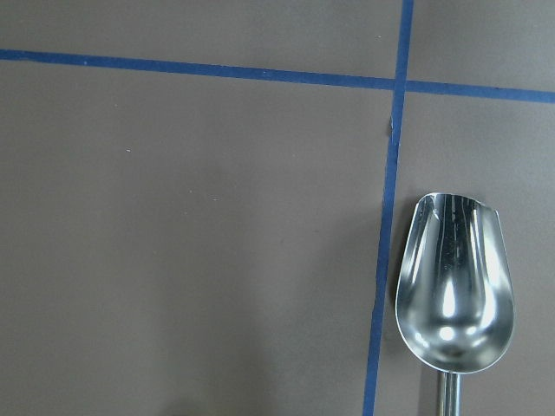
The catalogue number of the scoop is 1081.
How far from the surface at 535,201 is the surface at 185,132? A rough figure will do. About 32 cm
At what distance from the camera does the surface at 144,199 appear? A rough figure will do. About 37 cm
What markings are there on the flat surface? Straight blue lines run across the surface and cross each other near the top right.
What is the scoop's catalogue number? 1081
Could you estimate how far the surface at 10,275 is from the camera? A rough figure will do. About 37 cm
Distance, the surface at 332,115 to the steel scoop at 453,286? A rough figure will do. About 18 cm
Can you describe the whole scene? A shiny metal scoop lies on a plain grey-brown surface, on the right side of the view with its handle pointing towards the bottom edge. Blue lines cross on the surface, one running beside the scoop. The rest of the surface is mostly bare.
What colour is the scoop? Shiny silver
